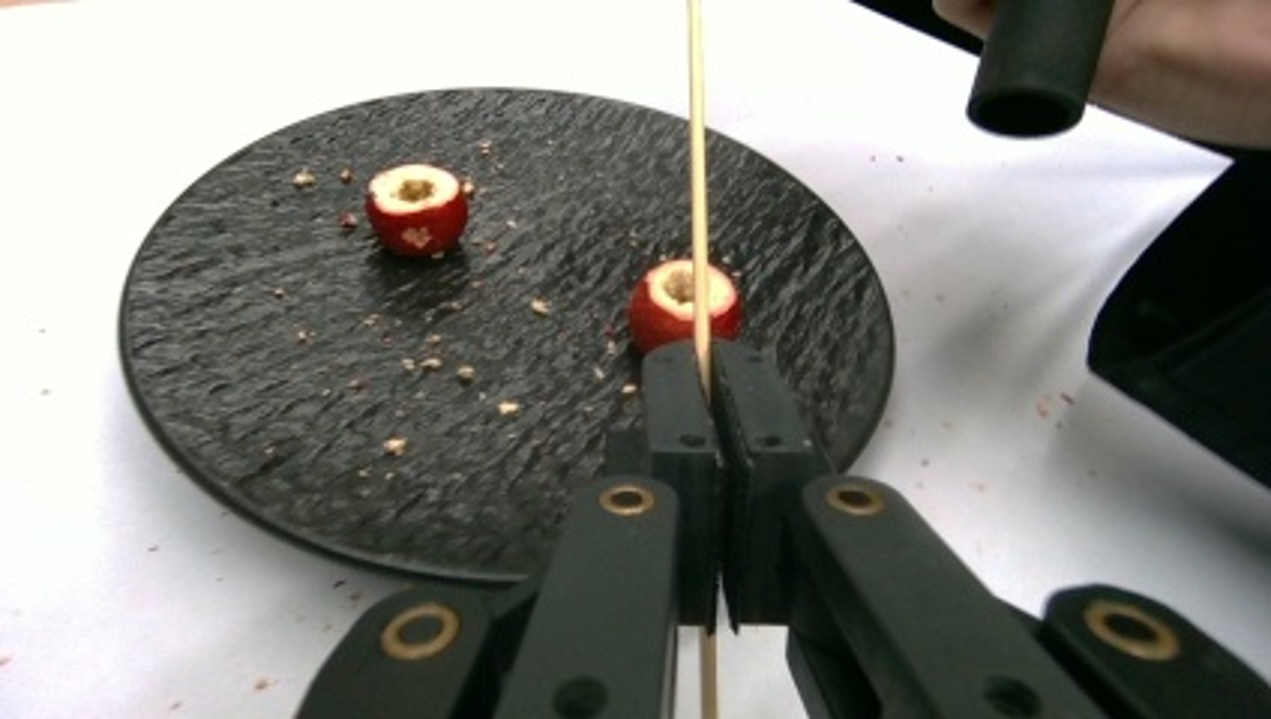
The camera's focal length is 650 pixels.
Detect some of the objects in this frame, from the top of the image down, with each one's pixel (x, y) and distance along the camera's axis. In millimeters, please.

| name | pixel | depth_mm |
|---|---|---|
| red hollowed radish | [418, 211] | 188 |
| red hollowed radish | [660, 310] | 171 |
| black slate plate | [355, 402] | 155 |

